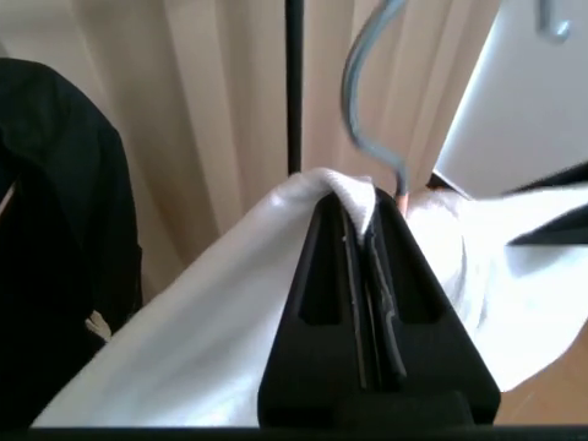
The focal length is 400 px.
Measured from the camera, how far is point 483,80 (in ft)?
4.218

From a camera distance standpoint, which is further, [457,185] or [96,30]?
[457,185]

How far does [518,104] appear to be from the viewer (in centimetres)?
124.2

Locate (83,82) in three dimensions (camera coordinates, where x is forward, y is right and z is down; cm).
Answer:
(63.4, -32.3, -21.3)

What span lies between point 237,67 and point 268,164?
0.886 ft

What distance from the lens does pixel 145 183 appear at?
2.693 feet

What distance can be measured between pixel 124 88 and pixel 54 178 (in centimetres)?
33.4

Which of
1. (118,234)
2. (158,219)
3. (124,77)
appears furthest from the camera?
(158,219)

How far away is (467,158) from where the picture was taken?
1480 mm

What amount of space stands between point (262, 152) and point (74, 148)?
0.518 m

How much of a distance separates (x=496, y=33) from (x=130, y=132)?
111.1cm

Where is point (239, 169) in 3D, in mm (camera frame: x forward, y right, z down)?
(930, -124, -117)

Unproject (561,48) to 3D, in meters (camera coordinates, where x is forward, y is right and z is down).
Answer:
(1.068, 0.766, -0.494)

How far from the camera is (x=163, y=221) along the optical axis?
0.918 metres

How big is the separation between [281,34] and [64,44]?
0.354 meters

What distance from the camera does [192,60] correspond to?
0.698 m

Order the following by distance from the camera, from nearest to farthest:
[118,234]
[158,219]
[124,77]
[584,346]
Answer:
1. [118,234]
2. [124,77]
3. [158,219]
4. [584,346]

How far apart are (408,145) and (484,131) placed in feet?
1.038

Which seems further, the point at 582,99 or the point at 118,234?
the point at 582,99

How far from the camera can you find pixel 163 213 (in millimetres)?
904

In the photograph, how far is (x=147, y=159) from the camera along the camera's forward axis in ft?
2.589

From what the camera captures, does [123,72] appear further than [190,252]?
No

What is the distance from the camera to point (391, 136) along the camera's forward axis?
1.202 meters
